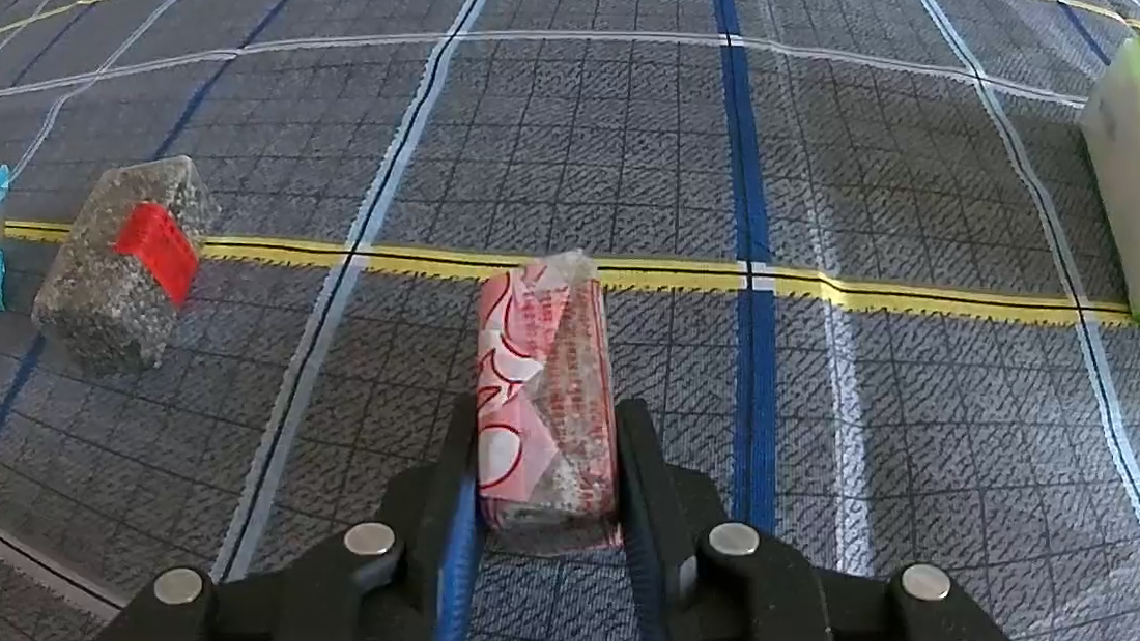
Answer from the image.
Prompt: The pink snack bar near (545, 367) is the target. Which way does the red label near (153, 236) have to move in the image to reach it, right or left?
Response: Right

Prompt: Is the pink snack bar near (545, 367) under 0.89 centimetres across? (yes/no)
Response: No

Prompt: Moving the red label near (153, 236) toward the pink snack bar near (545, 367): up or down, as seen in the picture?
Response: Down

